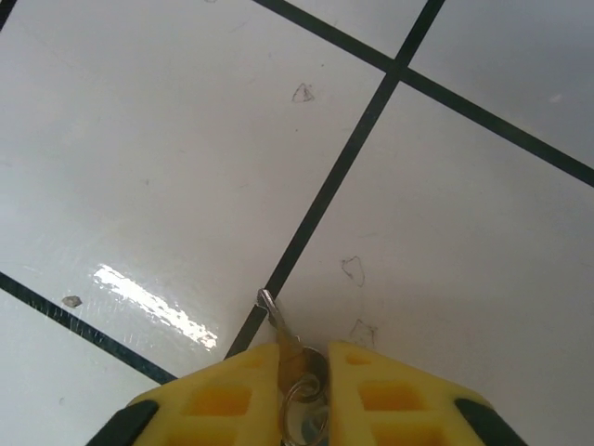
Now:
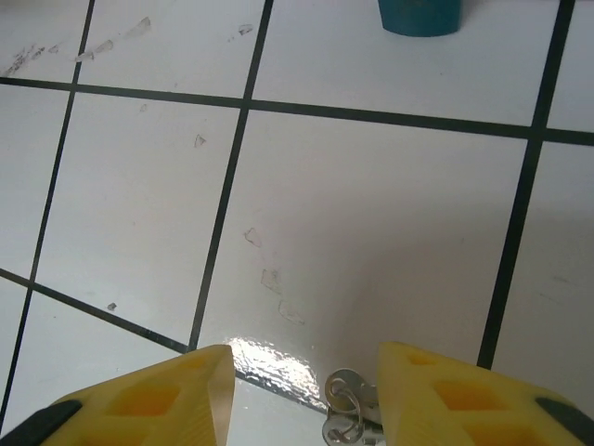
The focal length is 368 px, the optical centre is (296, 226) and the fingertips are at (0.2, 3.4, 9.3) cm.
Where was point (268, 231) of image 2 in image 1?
[380, 270]
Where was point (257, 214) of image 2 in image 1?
[369, 239]
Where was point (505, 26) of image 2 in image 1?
out of view
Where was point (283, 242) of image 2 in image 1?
[399, 292]
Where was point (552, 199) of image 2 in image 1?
out of view
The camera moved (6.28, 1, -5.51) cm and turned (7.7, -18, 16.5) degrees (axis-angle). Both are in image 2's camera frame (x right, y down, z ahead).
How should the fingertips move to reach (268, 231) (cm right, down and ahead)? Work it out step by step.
In image 1: (380, 270)
Lens distortion: small
Corrected for the turn = (380, 270) rotated by (-7.7, 18, -16.5) degrees = (537, 282)
Parallax in x = 537 - 268 = 269 px
Pixels from centre = 537 - 296 = 241 px
Depth = (focal length × move right - pixels from centre × move ahead) / parallax = (368 × 6.28 - 241 × (-5.51)) / 269 = (2311.04 - (-1327.91)) / 269 = 3638.95 / 269 = 13.5 cm
Right of the camera = (x - centre x) × depth / focal length = (268 - 296) × 13.5 / 368 = -1.0 cm
Down from the camera = (y - centre y) × depth / focal length = (231 - 226) × 13.5 / 368 = 0.2 cm
From the fingertips = (right, down, depth) - fingertips = (-1.0, 0.2, 13.5) - (0.2, 3.4, 9.3) = (-1.2, -3.2, 4.2) cm
Between the fingers? no
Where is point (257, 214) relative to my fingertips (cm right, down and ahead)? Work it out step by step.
In image 1: (369, 239)
Lens distortion: small
Corrected for the turn = (369, 239) rotated by (-7.7, 18, -16.5) degrees = (510, 251)
Parallax in x = 510 - 257 = 253 px
Pixels from centre = 510 - 296 = 214 px
Depth = (focal length × move right - pixels from centre × move ahead) / parallax = (368 × 6.28 - 214 × (-5.51)) / 253 = (2311.04 - (-1179.14)) / 253 = 3490.18 / 253 = 13.8 cm
Right of the camera = (x - centre x) × depth / focal length = (257 - 296) × 13.8 / 368 = -1.5 cm
Down from the camera = (y - centre y) × depth / focal length = (214 - 226) × 13.8 / 368 = -0.5 cm
From the fingertips = (right, down, depth) - fingertips = (-1.5, -0.5, 13.8) - (0.2, 3.4, 9.3) = (-1.7, -3.9, 4.5) cm
Between the fingers? no
